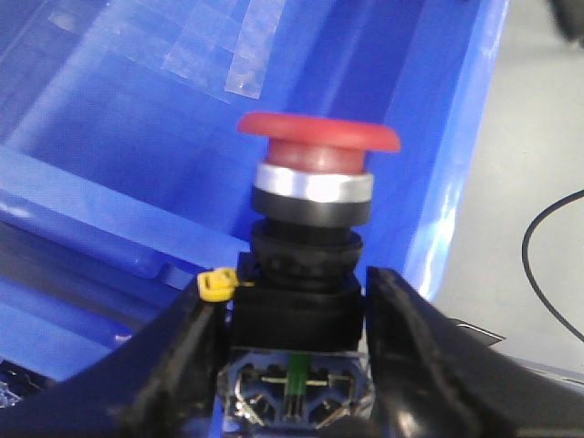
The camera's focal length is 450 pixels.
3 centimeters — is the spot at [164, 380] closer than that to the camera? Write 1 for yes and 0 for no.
0
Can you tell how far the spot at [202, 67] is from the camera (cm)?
About 37.9 centimeters
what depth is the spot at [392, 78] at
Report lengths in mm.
About 411 millimeters
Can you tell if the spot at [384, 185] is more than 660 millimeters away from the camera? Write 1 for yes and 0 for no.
0
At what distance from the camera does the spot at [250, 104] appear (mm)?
About 377 millimeters
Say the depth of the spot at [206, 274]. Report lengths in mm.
About 110 millimeters
